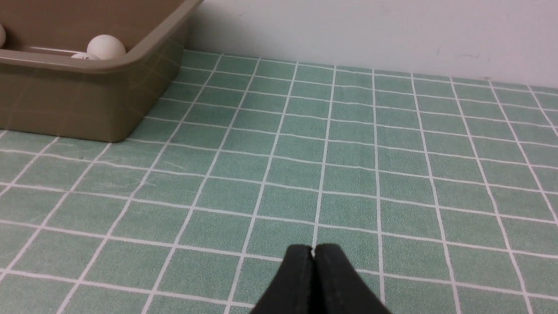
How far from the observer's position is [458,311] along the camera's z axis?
0.287 m

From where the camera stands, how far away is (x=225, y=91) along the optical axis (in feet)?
1.699

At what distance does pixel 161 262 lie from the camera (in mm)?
313

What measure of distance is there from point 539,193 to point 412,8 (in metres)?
0.261

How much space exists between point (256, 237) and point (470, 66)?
15.15 inches

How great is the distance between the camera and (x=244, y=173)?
0.396 metres

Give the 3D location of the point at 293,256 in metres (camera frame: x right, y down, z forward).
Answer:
(0.003, 0.023, 0.107)

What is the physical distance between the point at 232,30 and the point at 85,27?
0.556 ft

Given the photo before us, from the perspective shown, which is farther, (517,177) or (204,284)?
(517,177)

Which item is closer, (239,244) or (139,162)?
(239,244)

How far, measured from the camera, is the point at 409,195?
0.380 m

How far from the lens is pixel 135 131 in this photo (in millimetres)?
442

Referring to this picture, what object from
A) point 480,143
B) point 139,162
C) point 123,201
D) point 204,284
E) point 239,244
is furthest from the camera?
point 480,143

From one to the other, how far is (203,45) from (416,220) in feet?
1.225

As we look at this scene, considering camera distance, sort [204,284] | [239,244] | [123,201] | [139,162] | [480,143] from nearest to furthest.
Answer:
1. [204,284]
2. [239,244]
3. [123,201]
4. [139,162]
5. [480,143]

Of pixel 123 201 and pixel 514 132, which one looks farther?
pixel 514 132

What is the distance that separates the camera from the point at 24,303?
0.282m

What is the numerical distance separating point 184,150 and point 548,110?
408mm

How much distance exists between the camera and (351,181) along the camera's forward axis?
392 millimetres

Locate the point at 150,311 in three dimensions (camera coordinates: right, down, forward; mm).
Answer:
(-78, 94, 281)

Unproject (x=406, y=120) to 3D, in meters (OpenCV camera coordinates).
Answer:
(0.136, -0.039, 0.481)

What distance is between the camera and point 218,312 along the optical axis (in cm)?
28.1

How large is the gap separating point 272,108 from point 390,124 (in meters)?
0.126
